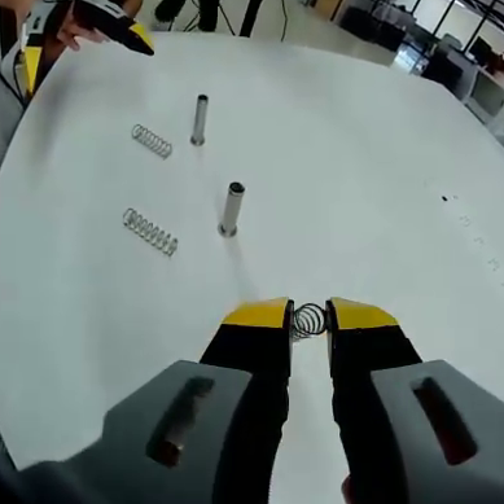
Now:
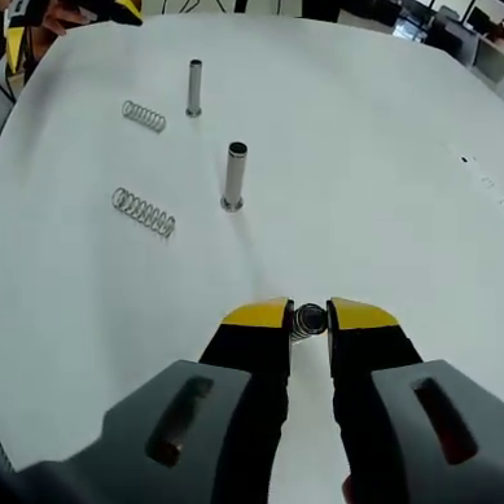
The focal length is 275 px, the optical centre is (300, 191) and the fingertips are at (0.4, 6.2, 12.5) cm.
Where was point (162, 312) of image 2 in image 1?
[162, 322]
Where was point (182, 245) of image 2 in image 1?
[182, 264]
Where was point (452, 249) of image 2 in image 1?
[423, 284]
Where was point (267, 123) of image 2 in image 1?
[264, 157]
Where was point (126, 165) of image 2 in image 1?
[133, 185]
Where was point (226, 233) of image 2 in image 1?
[221, 257]
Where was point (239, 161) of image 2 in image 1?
[236, 198]
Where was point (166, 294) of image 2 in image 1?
[166, 306]
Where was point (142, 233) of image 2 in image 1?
[147, 250]
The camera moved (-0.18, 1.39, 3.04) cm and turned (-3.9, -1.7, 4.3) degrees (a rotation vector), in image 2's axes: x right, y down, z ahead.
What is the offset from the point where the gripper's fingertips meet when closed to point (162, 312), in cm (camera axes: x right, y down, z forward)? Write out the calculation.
Match in image 1: (162, 322)
Lens distortion: too large to triangulate
Depth ≈ 14.0 cm
Right of the camera ≈ -8.3 cm
Down from the camera ≈ 7.4 cm
From the fingertips = (right, down, depth) - fingertips = (-8.3, 7.4, 14.0) - (0.4, 6.2, 12.5) = (-8.7, 1.2, 1.5) cm
Between the fingers? no
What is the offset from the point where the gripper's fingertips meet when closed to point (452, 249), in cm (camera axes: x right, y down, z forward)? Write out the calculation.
Match in image 1: (423, 284)
Lens distortion: too large to triangulate
Depth ≈ 24.6 cm
Right of the camera ≈ 15.6 cm
Down from the camera ≈ 5.9 cm
From the fingertips = (right, down, depth) - fingertips = (15.6, 5.9, 24.6) - (0.4, 6.2, 12.5) = (15.2, -0.3, 12.1) cm
Between the fingers? no
